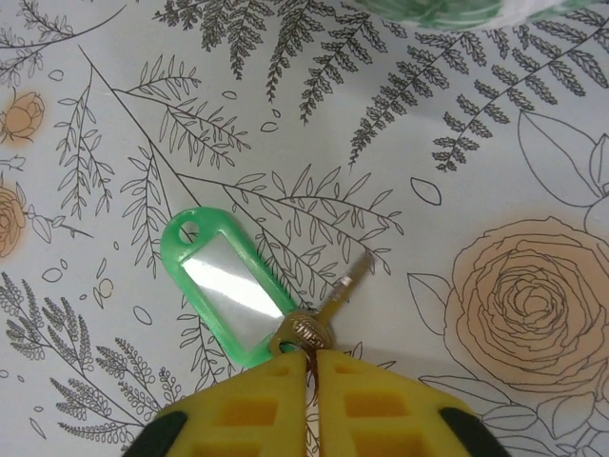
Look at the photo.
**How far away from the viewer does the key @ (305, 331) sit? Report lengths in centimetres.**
9.4 cm from the camera.

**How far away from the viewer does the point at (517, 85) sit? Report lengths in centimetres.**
8.7 cm from the camera.

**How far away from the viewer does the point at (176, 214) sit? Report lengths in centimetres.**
11.2 cm from the camera.

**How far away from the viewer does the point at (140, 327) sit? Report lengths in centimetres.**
11.3 cm from the camera.

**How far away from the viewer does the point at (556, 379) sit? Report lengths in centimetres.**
8.0 cm from the camera.

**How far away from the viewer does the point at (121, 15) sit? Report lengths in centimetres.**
12.5 cm from the camera.

